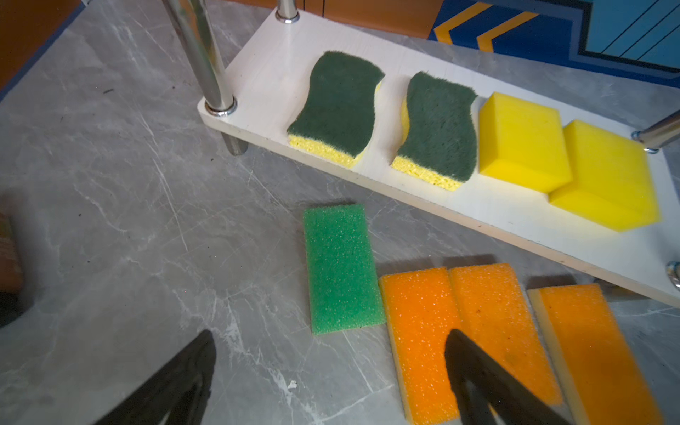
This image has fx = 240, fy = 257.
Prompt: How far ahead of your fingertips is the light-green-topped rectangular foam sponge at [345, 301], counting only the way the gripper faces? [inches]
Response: 4 in.

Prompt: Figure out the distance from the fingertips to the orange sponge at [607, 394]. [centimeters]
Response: 30 cm.

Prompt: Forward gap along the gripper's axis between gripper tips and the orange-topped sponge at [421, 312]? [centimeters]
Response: 10 cm.

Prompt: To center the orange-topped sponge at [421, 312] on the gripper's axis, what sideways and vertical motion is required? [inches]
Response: Right 3 in; down 4 in.

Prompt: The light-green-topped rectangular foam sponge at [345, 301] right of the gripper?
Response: Yes.

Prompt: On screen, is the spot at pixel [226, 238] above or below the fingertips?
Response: Above.

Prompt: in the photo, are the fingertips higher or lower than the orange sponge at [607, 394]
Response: Higher.

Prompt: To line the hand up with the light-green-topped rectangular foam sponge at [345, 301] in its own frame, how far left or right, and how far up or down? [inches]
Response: Right 1 in; down 3 in.

